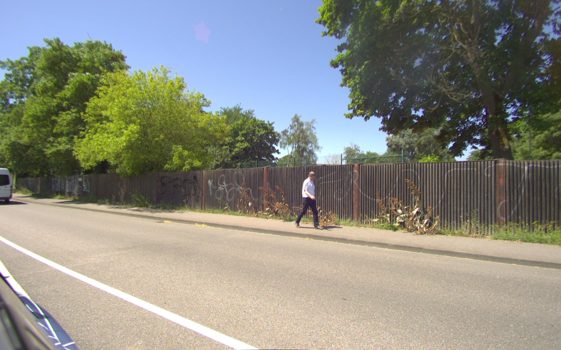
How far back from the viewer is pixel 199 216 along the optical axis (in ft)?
42.4

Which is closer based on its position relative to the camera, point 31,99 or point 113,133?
point 113,133

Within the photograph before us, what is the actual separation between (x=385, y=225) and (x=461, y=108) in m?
9.83

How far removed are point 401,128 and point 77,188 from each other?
24595 millimetres

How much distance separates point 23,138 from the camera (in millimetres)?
20480

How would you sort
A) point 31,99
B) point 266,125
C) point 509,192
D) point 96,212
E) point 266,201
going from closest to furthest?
point 509,192, point 266,201, point 96,212, point 31,99, point 266,125

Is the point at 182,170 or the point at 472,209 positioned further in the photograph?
the point at 182,170

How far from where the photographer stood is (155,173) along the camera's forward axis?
56.8ft

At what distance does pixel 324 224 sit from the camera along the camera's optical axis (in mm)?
10109

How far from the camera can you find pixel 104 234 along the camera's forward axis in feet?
29.2

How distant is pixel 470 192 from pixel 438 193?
78 cm

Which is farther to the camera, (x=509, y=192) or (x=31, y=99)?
(x=31, y=99)

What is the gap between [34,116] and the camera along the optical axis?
2013cm

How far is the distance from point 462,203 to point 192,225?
29.9ft

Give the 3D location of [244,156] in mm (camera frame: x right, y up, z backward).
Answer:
(-7760, 4293, -72582)

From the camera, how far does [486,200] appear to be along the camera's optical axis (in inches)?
313

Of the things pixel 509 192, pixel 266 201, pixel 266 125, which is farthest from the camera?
pixel 266 125

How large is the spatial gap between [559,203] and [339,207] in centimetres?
573

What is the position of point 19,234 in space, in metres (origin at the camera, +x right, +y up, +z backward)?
(-7.75, -1.78, -8.79)

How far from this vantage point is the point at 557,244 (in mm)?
6718

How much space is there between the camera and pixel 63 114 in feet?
63.5

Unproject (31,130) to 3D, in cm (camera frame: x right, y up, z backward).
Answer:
(-1677, 288, -1997)

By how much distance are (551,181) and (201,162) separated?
15511mm
